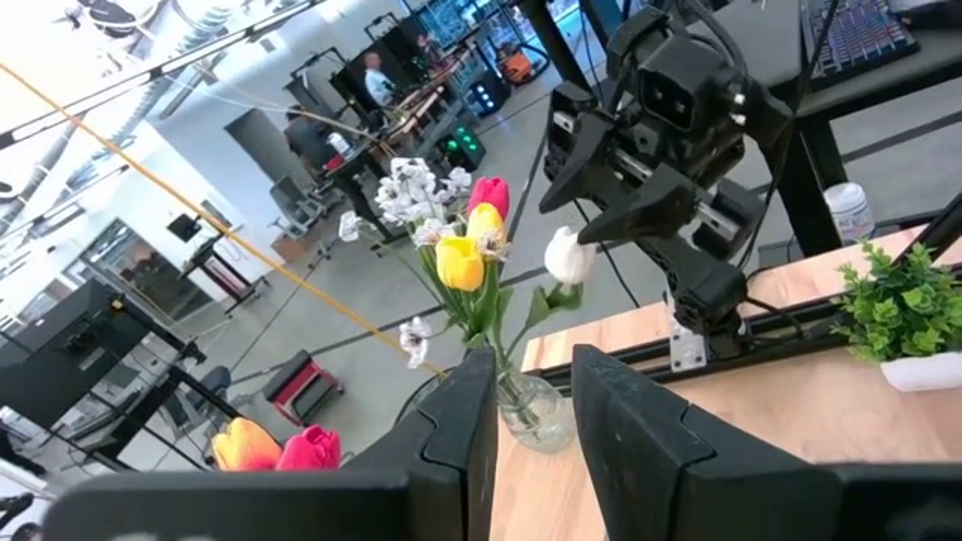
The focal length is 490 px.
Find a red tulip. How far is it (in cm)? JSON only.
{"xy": [489, 193], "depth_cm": 41.7}
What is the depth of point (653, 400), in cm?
7.5
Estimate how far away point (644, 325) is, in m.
0.845
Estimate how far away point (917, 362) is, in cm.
49.8
